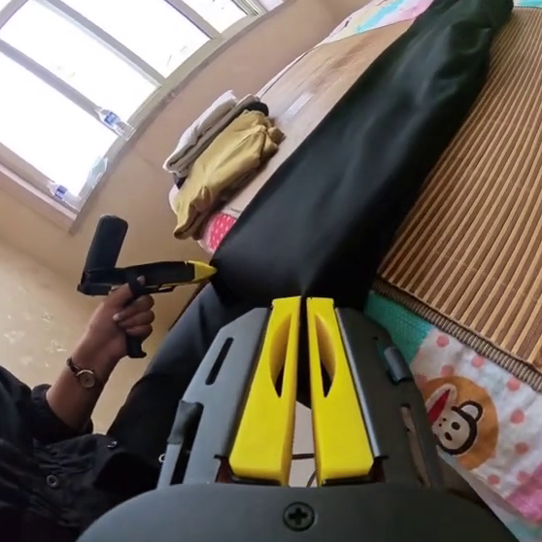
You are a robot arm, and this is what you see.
Q1. 1 meter: is pixel [128, 131] farther than that from the camera?
A1. Yes.

Q2. So how far away from us is pixel [63, 250] in this picture? I need it in metres. A rough figure will do.
A2. About 1.3 meters.

Q3. Has pixel [155, 117] got more than 2 meters of space between it and the camera?
A3. No.

Q4. Which one is less deep in the scene, pixel [77, 130] or pixel [478, 350]?
A4. Pixel [478, 350].

Q5. depth from camera for pixel [154, 144]
I need it in metres. A rough figure will do.
A5. About 1.3 meters.

Q6. How much is the distance from pixel [154, 144] to pixel [63, 250]? I need it in metres. A rough figure will do.
A6. About 0.8 meters.

